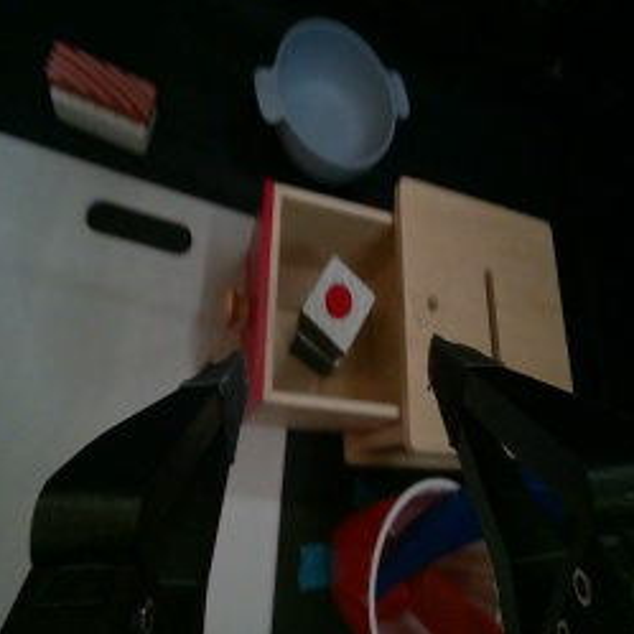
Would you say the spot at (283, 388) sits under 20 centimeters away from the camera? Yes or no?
No
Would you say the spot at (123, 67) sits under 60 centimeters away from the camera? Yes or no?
Yes
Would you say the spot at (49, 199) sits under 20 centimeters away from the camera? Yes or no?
No
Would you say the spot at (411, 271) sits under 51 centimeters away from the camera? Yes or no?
Yes
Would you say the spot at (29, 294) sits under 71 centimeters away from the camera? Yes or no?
Yes
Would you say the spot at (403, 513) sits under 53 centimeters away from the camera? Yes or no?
Yes
